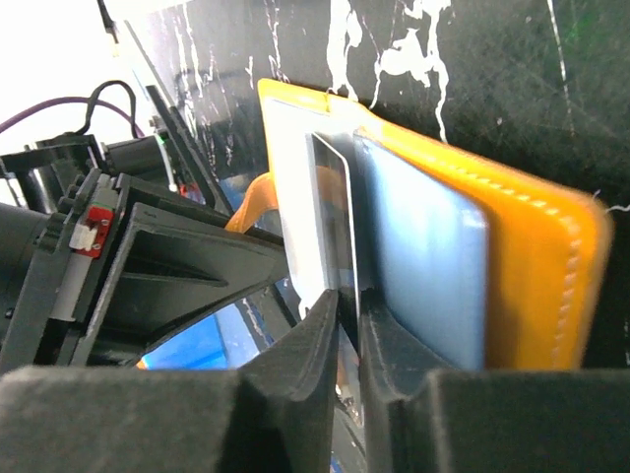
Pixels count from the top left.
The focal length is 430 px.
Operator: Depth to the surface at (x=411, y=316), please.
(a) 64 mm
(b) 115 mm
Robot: (b)
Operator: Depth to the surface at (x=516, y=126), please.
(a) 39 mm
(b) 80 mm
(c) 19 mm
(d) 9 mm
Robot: (b)
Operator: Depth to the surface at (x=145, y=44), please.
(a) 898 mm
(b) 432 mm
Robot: (b)
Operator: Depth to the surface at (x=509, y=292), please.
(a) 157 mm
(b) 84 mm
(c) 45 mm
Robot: (b)
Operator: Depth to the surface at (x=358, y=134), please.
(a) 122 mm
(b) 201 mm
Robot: (a)
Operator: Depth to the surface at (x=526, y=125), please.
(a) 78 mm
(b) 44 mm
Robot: (a)
